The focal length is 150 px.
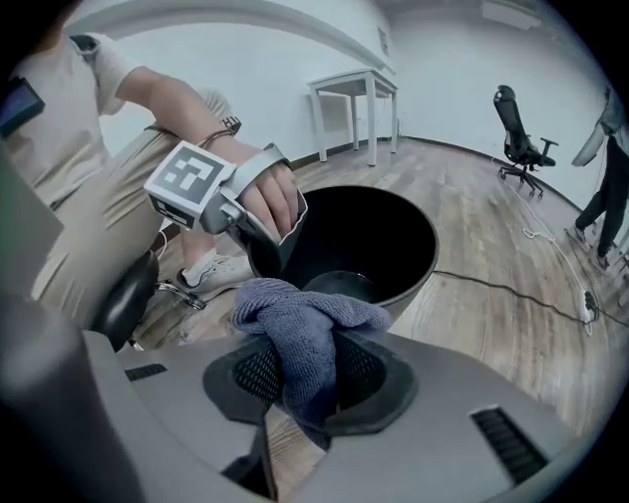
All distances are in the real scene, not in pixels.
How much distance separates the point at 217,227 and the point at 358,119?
243.2 cm

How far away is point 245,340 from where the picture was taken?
0.072m

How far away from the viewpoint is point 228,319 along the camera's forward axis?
0.358 meters

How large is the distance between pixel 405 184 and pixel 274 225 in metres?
0.989

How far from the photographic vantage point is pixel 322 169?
1227 millimetres

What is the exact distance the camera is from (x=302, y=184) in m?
1.018

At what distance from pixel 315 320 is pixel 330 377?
0.043 meters

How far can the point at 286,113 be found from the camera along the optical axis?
3.338 ft

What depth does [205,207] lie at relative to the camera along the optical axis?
0.386 feet

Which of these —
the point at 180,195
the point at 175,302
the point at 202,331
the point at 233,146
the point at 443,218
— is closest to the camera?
the point at 180,195

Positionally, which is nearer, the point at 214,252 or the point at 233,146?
the point at 233,146

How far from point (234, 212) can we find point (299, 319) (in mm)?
117

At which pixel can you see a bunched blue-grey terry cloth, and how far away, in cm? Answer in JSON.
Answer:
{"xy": [304, 326], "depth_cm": 7.6}

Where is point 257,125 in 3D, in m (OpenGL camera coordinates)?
(-0.441, 0.992, -0.924)

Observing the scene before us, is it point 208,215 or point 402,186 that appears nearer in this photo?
point 208,215

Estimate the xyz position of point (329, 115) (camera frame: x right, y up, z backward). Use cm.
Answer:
(17.2, 151.3, -131.9)

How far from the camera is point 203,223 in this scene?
128mm

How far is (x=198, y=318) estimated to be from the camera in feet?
1.196
